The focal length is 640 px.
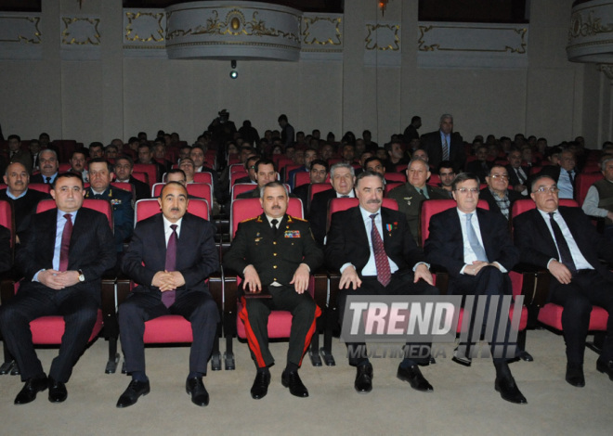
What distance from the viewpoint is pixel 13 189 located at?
4.32m

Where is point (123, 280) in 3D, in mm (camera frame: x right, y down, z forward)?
(-944, 323, 3312)

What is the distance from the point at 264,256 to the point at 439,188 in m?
1.81

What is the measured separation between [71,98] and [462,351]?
38.9 ft

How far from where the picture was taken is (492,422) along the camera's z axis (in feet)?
9.72

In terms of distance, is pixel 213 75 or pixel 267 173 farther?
pixel 213 75

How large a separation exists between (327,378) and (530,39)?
12473 mm

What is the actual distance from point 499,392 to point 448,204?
1.20m

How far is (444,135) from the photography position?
298 inches

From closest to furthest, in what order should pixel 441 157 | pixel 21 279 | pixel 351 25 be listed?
pixel 21 279 < pixel 441 157 < pixel 351 25

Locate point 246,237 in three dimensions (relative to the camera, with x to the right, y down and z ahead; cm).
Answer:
(-34, 11, 364)

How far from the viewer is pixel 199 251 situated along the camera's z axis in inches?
140

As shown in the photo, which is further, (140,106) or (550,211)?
(140,106)

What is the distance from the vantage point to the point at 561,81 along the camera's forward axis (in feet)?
46.9

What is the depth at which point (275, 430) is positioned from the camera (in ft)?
9.45

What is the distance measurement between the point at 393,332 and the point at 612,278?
132 centimetres

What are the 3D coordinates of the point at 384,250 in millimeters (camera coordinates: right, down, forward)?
(453, 185, 3717)

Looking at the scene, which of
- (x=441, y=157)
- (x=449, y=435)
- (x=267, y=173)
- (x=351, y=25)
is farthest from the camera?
(x=351, y=25)

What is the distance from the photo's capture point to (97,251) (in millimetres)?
3580

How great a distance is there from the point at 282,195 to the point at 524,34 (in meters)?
12.0

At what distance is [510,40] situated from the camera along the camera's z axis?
14.0 m

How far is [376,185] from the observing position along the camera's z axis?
3.74m

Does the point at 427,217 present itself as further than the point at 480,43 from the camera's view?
No
